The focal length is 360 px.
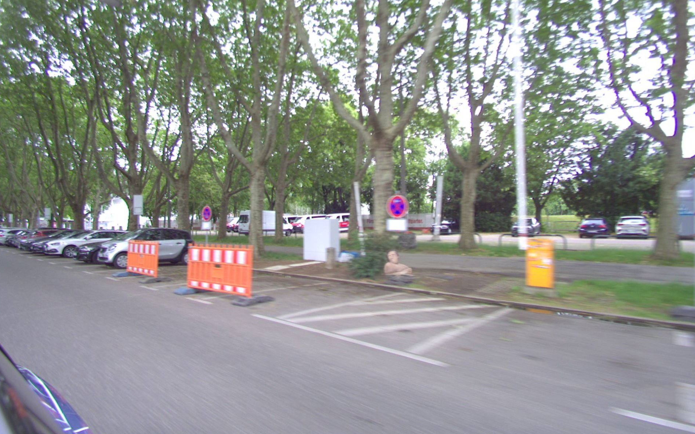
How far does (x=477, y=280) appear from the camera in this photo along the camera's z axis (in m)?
10.4

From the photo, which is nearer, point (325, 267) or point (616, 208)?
point (325, 267)

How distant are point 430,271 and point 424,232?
1.51m

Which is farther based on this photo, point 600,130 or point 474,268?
point 600,130

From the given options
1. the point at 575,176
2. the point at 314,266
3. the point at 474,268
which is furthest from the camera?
the point at 575,176

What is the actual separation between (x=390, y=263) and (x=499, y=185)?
2818 centimetres

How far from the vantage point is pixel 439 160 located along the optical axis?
46352 mm

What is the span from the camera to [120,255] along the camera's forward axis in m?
13.4

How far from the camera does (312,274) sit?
12067mm

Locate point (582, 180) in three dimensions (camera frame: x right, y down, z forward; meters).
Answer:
(19.08, -2.90, 29.94)

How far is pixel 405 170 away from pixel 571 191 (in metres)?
16.3

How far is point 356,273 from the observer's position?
36.9 ft

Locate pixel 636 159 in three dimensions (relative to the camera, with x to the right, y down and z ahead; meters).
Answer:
(22.79, -4.41, 29.25)

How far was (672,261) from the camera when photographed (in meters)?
12.2

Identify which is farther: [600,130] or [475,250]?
[600,130]

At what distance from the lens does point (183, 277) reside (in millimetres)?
11315

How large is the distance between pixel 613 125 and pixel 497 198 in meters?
10.6

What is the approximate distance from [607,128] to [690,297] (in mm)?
28504

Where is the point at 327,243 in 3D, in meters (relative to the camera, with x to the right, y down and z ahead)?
(-0.85, 1.10, 15.24)

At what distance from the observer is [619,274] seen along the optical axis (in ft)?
34.3

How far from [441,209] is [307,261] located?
6.85 m

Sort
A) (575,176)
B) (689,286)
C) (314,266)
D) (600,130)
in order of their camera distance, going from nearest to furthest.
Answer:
(689,286)
(314,266)
(600,130)
(575,176)

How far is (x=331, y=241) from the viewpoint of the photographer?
15186 mm
